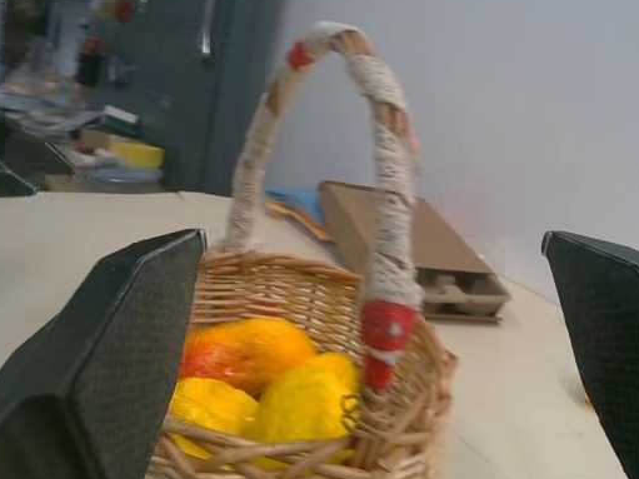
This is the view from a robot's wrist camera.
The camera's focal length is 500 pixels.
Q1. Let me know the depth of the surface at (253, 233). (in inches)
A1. Looks like 13.7 in.

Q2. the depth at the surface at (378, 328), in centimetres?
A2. It's 18.2 cm away.

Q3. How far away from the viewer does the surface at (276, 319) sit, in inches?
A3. Maybe 13.8 in.

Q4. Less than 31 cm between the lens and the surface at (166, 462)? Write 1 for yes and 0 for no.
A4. 1

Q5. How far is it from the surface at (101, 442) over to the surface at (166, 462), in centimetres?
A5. approx 13.4 cm

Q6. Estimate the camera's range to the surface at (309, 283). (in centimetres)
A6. It's 35.6 cm away.

